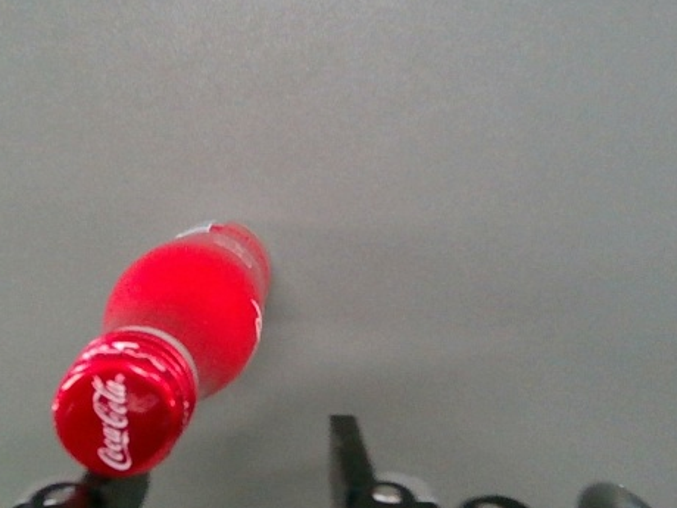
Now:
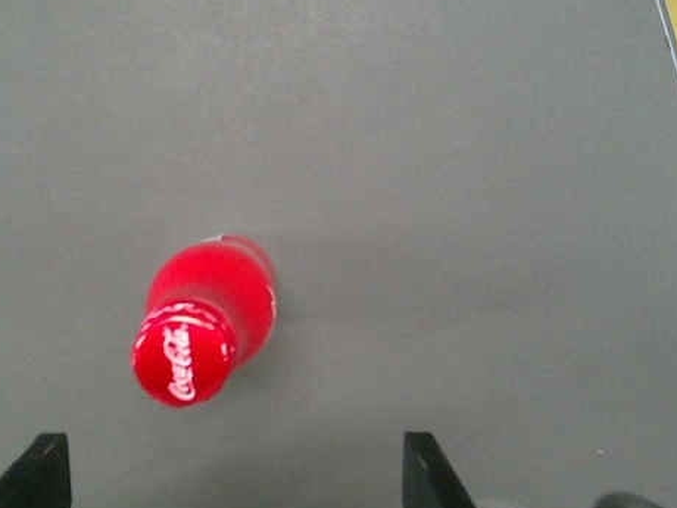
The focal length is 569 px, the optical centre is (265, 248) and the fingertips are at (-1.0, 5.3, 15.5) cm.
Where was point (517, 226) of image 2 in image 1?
[544, 229]
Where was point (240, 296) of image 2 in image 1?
[212, 318]
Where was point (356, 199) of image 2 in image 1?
[369, 189]
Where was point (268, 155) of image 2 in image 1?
[272, 132]
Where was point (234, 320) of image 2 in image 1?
[197, 356]
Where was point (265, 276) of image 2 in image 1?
[253, 280]
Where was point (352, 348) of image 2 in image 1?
[352, 353]
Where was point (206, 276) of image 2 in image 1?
[169, 295]
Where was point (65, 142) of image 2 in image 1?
[43, 104]
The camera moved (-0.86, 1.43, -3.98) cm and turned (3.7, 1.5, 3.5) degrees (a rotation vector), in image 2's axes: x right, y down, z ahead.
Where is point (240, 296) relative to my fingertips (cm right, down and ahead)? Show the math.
Same point in image 1: (212, 318)
Lens distortion: small
Corrected for the turn = (212, 318) rotated by (-3.7, -1.5, -3.5) degrees = (202, 359)
Shift in y = 359 - 296 = 63 px
Pixels from centre = 359 - 248 = 111 px
Depth = (focal length * move down - pixels from centre * move ahead) / shift = (569 * 1.43 - 111 * (-3.98)) / 63 = (813.67 - (-441.78)) / 63 = 1255.45 / 63 = 19.9 cm
Right of the camera = (x - centre x) * depth / focal length = (240 - 265) * 19.9 / 569 = -0.9 cm
Down from the camera = (y - centre y) * depth / focal length = (296 - 248) * 19.9 / 569 = 1.7 cm
From the fingertips = (right, down, depth) - fingertips = (-0.9, 1.7, 19.9) - (-1.0, 5.3, 15.5) = (0.1, -3.6, 4.4) cm
Would closing now pinch that exact spot? no
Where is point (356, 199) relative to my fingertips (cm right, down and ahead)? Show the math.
Same point in image 1: (369, 189)
Lens distortion: small
Corrected for the turn = (369, 189) rotated by (-3.7, -1.5, -3.5) degrees = (351, 220)
Shift in y = 220 - 199 = 21 px
Pixels from centre = 220 - 248 = -28 px
Depth = (focal length * move down - pixels from centre * move ahead) / shift = (569 * 1.43 - (-28) * (-3.98)) / 21 = (813.67 - 111.44) / 21 = 702.23 / 21 = 33.4 cm
Right of the camera = (x - centre x) * depth / focal length = (356 - 265) * 33.4 / 569 = 5.3 cm
Down from the camera = (y - centre y) * depth / focal length = (199 - 248) * 33.4 / 569 = -2.9 cm
From the fingertips = (right, down, depth) - fingertips = (5.3, -2.9, 33.4) - (-1.0, 5.3, 15.5) = (6.3, -8.2, 17.9) cm
Would closing now pinch that exact spot? no
